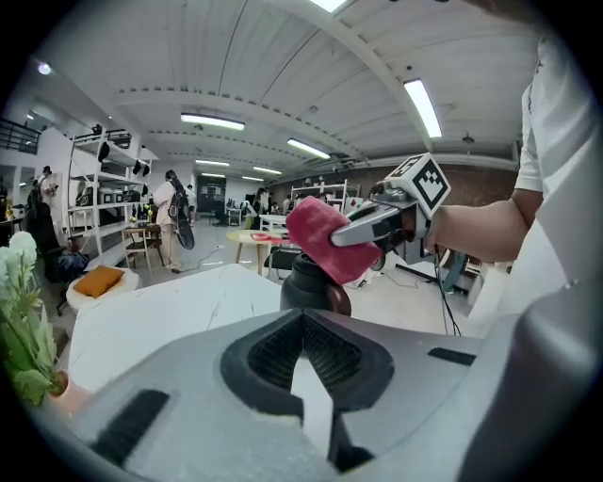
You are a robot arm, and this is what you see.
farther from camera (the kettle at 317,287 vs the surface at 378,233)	kettle at 317,287
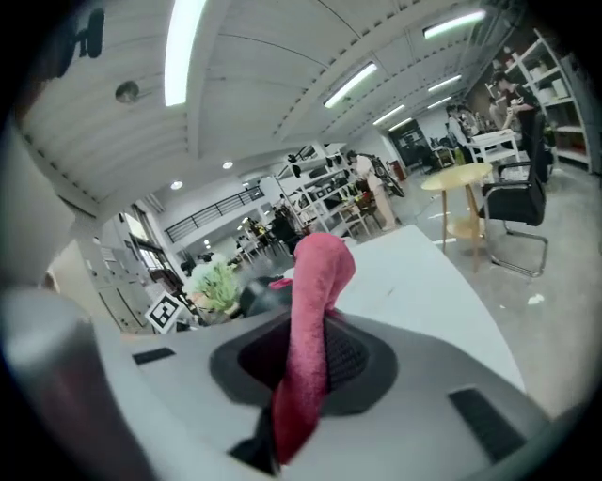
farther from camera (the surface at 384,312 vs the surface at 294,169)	surface at 294,169
